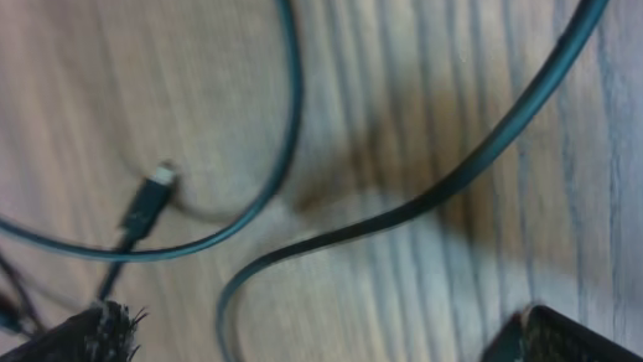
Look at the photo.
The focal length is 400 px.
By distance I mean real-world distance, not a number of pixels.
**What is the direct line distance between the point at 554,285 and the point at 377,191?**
About 6.1 cm.

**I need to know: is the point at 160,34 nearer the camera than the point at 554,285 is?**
No.

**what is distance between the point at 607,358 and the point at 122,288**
About 20.2 cm.

